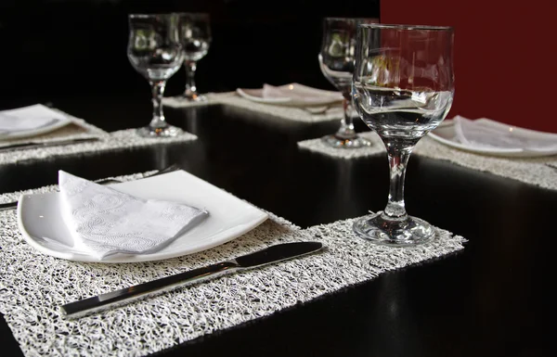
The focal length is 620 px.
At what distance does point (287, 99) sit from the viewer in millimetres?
1441

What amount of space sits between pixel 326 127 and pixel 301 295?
799mm

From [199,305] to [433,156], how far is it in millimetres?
639

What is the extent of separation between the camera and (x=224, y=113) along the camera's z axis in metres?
1.45

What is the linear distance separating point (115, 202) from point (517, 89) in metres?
1.46

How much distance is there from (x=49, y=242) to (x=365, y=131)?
79 centimetres

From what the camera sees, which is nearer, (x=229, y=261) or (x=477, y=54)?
(x=229, y=261)

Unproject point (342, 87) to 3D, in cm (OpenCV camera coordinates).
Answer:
(12, -17, 113)

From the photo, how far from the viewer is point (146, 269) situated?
0.58m

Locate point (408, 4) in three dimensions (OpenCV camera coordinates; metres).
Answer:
(0.41, -0.55, 1.96)

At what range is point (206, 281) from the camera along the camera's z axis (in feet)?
1.84

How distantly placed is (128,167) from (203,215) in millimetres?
342

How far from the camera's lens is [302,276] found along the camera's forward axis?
0.58 m

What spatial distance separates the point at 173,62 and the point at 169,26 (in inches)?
2.6

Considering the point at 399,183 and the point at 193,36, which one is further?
the point at 193,36

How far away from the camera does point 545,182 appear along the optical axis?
2.98 feet

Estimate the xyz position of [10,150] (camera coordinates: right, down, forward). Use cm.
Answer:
(-45, -5, 104)

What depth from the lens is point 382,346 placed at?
1.54 feet

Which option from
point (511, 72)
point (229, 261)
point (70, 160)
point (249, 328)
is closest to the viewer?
point (249, 328)

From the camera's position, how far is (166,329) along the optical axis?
478 mm

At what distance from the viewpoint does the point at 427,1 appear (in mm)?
1913

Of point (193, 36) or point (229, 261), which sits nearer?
point (229, 261)

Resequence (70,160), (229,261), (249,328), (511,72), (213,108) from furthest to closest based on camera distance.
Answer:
(511,72) → (213,108) → (70,160) → (229,261) → (249,328)
